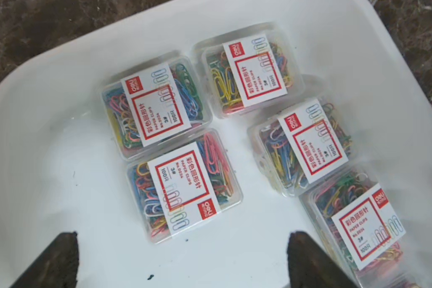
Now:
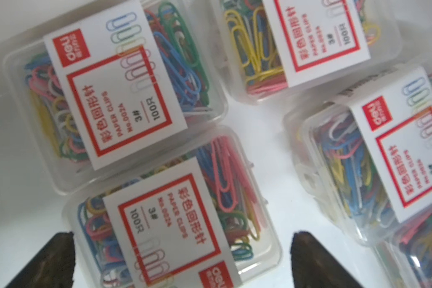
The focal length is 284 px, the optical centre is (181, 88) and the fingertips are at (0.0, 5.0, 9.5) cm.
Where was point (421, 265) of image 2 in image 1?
[324, 209]
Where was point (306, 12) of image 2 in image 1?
[252, 69]
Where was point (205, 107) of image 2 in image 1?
[201, 120]
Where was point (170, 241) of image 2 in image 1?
[182, 186]
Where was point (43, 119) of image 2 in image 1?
[113, 125]
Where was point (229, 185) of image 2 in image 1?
[214, 161]
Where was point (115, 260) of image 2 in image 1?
[152, 198]
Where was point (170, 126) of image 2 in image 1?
[182, 126]
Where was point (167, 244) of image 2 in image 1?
[180, 187]
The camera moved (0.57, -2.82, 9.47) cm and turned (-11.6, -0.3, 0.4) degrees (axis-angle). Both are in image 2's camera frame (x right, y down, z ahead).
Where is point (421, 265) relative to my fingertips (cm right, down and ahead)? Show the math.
Same point in image 1: (324, 209)
Lens distortion: small
With the camera's turn undone = (324, 209) rotated by (11.6, 0.3, -0.4) degrees = (318, 145)
Shift in y = 145 − 265 = -120 px
Pixels from centre = 145 − 88 = 57 px
Depth = (focal length × move down − pixels from centre × move ahead) ÷ shift = (284 × (-2.82) − 57 × 9.47) ÷ (-120) = (-800.88 − 539.79) ÷ (-120) = -1340.67 ÷ (-120) = 11.2 cm
Right of the camera ≈ 9.5 cm
Down from the camera ≈ 6.6 cm
Offset = (right, down, depth) − fingertips = (9.5, 6.6, 11.2) − (0.0, 5.0, 9.5) = (9.5, 1.6, 1.7) cm
Between the fingers? no
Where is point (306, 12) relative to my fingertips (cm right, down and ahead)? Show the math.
Same point in image 1: (252, 69)
Lens distortion: small
With the camera's turn undone = (252, 69) rotated by (11.6, 0.3, -0.4) degrees = (256, 9)
Shift in x = 256 − 306 = -50 px
Pixels from centre = 256 − 181 = 75 px
Depth = (focal length × move right − pixels from centre × move ahead) ÷ shift = (284 × 0.57 − 75 × 9.47) ÷ (-50) = (161.88 − 710.25) ÷ (-50) = -548.37 ÷ (-50) = 11.0 cm
Right of the camera ≈ 4.9 cm
Down from the camera ≈ -2.8 cm
Offset = (right, down, depth) − fingertips = (4.9, -2.8, 11.0) − (0.0, 5.0, 9.5) = (4.9, -7.8, 1.5) cm
Between the fingers? no
